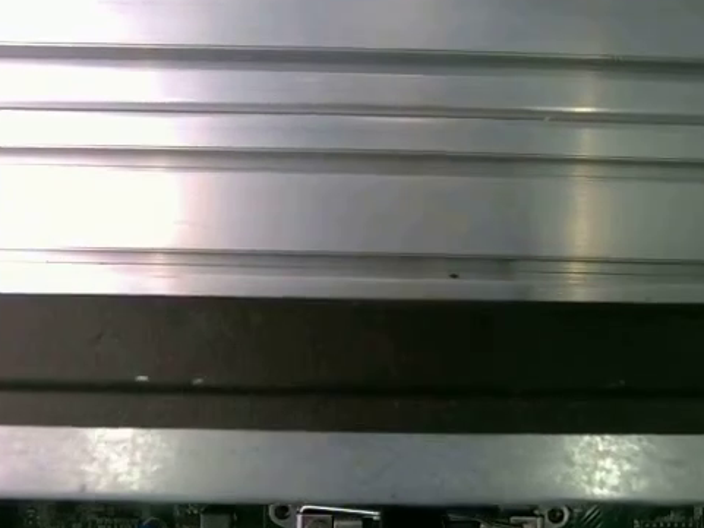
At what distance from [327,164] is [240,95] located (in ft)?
0.138

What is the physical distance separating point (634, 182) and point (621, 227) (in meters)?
0.019

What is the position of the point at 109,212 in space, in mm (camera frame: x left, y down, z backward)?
(96, -20, -234)

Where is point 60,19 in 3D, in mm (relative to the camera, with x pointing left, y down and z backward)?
(113, -94, -231)

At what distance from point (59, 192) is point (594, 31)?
0.219 meters

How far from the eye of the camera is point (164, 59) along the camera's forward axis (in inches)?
9.11

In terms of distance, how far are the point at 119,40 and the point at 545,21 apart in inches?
6.51

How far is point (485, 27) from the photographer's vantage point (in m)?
0.227

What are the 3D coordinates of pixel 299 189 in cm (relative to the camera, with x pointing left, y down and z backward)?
(2.1, -3.0, -23.5)

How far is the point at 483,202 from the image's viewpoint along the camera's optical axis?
0.233m

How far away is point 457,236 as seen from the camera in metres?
0.233

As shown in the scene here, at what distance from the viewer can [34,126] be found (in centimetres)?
23.0

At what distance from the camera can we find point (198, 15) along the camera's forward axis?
0.230 m

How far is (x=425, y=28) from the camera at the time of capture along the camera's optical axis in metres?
0.228

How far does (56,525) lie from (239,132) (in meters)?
0.156

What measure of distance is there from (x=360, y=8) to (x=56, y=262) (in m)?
0.155

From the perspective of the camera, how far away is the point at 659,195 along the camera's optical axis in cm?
23.1

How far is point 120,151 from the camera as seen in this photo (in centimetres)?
23.4
